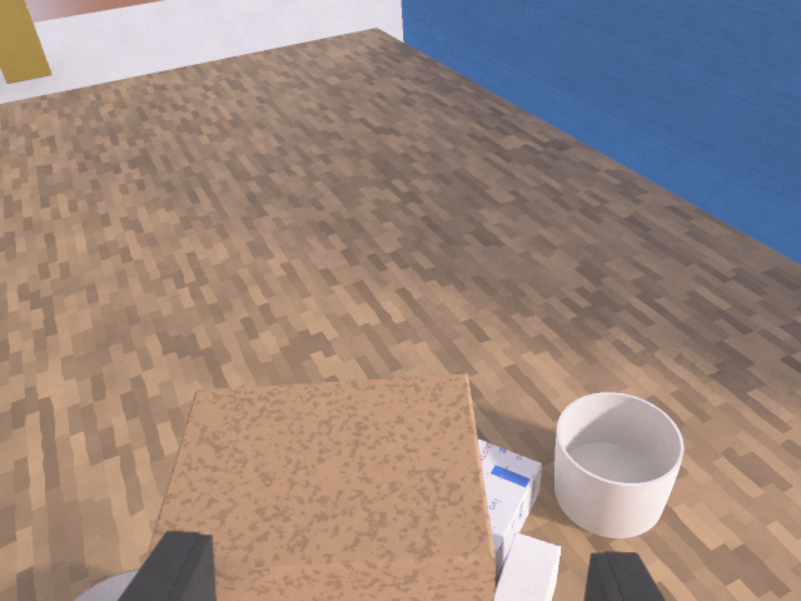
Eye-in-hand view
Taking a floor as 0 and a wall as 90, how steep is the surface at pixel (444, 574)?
90°
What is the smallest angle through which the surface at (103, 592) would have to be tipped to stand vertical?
90°
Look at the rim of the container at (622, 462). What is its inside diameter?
6 centimetres
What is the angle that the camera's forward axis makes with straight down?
53°
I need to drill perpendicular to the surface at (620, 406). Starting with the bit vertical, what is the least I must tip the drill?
89°
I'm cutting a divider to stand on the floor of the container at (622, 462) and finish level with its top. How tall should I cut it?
4 centimetres
